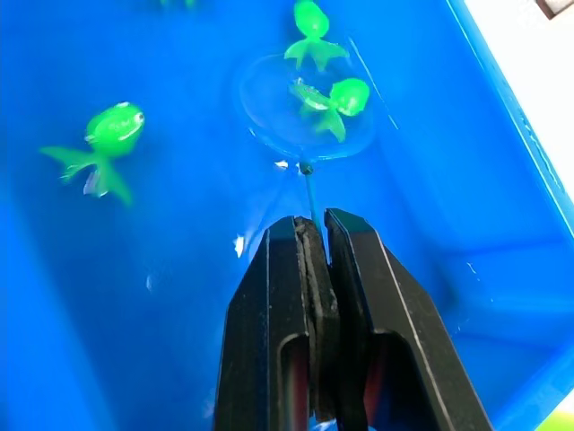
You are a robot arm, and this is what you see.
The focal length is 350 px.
Operator: pixel column 246, row 92 vs pixel column 505, row 119, which is further away
Reply in plain English.
Robot: Pixel column 246, row 92, it's more distant.
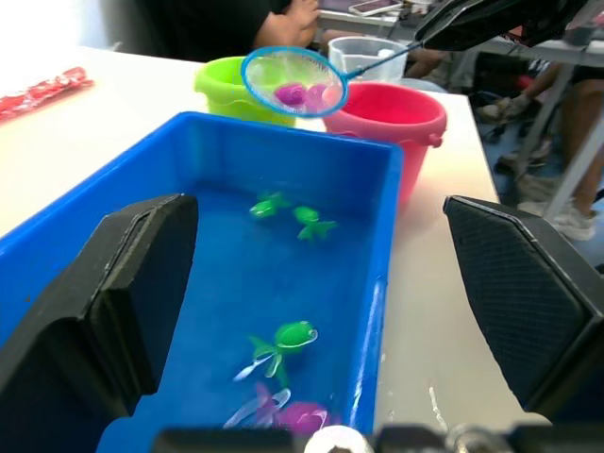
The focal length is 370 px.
Operator: pixel column 514, row 244 vs pixel column 161, row 178, which is further away
Reply in plain English.
Robot: Pixel column 161, row 178, it's more distant.
